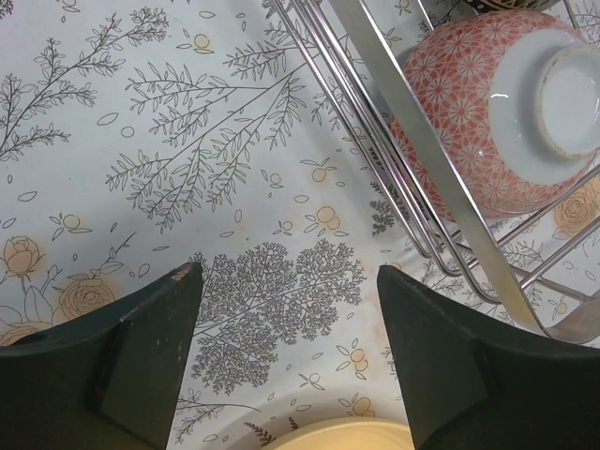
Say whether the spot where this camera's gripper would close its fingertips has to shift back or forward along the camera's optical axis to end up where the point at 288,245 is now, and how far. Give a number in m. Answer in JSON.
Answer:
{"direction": "forward", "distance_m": 0.070}

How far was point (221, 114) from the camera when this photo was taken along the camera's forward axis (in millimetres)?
202

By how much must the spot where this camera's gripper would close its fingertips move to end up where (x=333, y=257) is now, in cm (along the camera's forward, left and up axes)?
(7.8, -2.6, 0.0)

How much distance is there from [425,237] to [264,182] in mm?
92

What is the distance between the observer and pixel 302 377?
23.2cm

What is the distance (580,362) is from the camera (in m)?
0.046

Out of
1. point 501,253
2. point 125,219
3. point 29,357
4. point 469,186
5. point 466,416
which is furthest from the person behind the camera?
point 125,219

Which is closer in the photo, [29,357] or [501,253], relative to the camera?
[29,357]

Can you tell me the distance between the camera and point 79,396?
0.066m

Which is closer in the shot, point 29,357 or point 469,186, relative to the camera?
point 29,357

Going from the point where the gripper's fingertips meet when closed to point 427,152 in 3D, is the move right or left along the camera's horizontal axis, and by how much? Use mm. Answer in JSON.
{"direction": "right", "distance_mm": 44}

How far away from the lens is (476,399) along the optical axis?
0.234ft

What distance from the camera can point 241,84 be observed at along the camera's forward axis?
0.663 feet

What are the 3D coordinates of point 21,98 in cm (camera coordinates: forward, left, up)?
(17.8, 13.3, 6.3)

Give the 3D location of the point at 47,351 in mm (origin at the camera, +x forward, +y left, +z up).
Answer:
(61, 41, -21)

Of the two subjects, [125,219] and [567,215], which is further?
[567,215]

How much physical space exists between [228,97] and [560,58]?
0.155 m

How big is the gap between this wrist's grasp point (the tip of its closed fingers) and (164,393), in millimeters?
63

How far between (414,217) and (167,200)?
130mm

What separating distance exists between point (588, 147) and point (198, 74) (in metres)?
0.190

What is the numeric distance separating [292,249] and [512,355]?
16.5 centimetres

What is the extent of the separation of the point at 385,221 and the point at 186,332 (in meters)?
0.147

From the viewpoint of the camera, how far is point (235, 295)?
0.216 metres

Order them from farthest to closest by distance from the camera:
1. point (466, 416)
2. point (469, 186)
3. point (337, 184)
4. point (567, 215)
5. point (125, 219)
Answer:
1. point (567, 215)
2. point (337, 184)
3. point (125, 219)
4. point (469, 186)
5. point (466, 416)

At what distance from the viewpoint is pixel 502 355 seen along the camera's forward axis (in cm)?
6.3

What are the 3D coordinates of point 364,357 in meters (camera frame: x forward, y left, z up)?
(0.241, -0.047, -0.085)

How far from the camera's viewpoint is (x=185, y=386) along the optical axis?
0.215m
